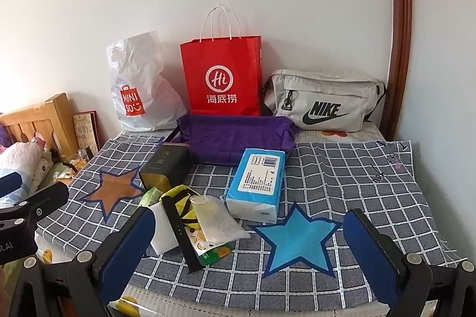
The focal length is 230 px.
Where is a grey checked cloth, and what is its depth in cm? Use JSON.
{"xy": [329, 179], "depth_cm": 48.0}
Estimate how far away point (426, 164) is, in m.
0.534
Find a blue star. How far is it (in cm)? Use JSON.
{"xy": [298, 238], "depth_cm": 36.0}
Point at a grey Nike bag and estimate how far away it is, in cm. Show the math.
Pixel: (318, 101)
Edges: (322, 130), (326, 73)
Apparent size = √((326 - 322)² + (130 - 73)²) = 57 px
Physical size ≈ 17.3 cm
Depth = focal length × physical size / apparent size = 230 × 17.3 / 57 = 69.8 cm
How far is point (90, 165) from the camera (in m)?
0.551
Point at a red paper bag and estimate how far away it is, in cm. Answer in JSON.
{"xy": [221, 68], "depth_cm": 63.9}
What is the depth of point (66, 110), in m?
0.837
